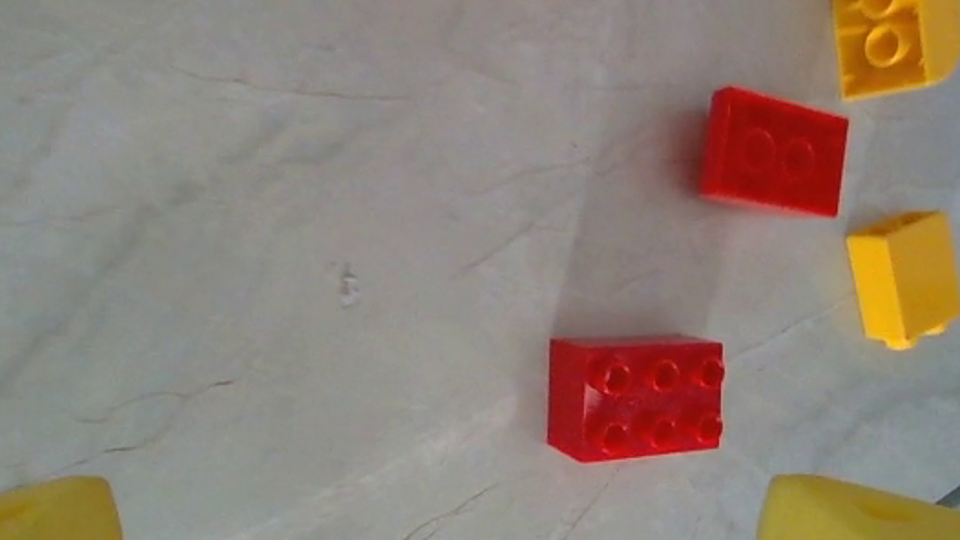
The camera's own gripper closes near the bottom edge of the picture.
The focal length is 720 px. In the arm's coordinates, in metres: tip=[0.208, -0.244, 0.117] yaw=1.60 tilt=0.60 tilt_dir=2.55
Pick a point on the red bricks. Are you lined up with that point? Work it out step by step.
Red bricks: at (636, 396)
Going straight down, the gripper lands at: (293, 387)
Error right in the image ≈ 0.091 m
Error up in the image ≈ -0.005 m
Image right, in the arm's axes = (cos(yaw), sin(yaw)) = (cos(1.60), sin(1.60)) = (-0.029, 1.000)
Image up, in the arm's axes = (-sin(yaw), cos(yaw)) = (-1.000, -0.029)
Move = error right × image right + error up × image up = 0.091 × (-0.029, 1.000) + (-0.005) × (-1.000, -0.029) = (0.002, 0.091) m
Target = tip + move = (0.208, -0.244) + (0.002, 0.091) = (0.210, -0.153) m
Length of the move = √(0.002² + 0.091²) = 0.091 m
Lined up (within 0.02 m)? 0.091 ≥ 0.02, so no
